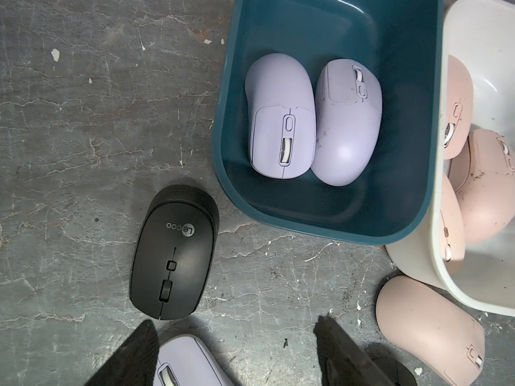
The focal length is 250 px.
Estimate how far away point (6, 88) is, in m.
0.20
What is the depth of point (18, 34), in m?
0.21
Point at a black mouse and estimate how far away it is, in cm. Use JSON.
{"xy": [173, 252], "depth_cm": 18.2}
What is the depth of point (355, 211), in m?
0.23
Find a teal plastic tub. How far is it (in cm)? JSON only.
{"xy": [376, 27], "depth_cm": 25.5}
